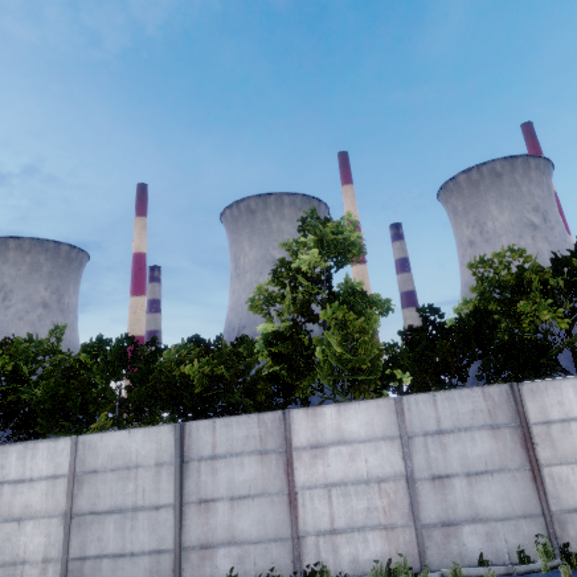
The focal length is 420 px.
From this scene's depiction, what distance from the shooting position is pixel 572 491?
957 centimetres

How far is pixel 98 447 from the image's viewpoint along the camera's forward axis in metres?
12.4

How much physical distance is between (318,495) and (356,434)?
1667 mm

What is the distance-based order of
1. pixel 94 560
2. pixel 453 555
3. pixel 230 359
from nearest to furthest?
pixel 453 555 → pixel 94 560 → pixel 230 359

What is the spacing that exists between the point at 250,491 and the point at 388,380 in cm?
541

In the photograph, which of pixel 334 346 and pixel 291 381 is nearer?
pixel 334 346

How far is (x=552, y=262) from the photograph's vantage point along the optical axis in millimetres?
17021

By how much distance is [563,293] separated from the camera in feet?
58.8

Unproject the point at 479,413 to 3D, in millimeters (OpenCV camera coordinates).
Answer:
(4757, 3059, 10399)

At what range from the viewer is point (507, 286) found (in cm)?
1561

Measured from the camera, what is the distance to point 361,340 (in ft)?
39.6

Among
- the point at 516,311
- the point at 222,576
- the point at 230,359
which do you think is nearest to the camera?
the point at 222,576

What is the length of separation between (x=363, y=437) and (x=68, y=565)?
790 cm

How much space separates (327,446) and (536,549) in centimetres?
505

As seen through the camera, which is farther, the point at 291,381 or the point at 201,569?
the point at 291,381

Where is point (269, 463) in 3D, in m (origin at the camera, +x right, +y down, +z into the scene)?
(-0.40, 4.39, 11.41)

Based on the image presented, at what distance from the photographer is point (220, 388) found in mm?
14971

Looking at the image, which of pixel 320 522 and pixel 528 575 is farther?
pixel 320 522

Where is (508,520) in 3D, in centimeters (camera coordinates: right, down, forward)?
(507, 526, 983)

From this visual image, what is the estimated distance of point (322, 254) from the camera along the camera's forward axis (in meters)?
14.6

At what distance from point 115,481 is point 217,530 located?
9.75 feet

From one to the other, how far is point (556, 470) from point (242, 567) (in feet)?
25.1

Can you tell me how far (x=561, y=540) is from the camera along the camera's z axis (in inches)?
374
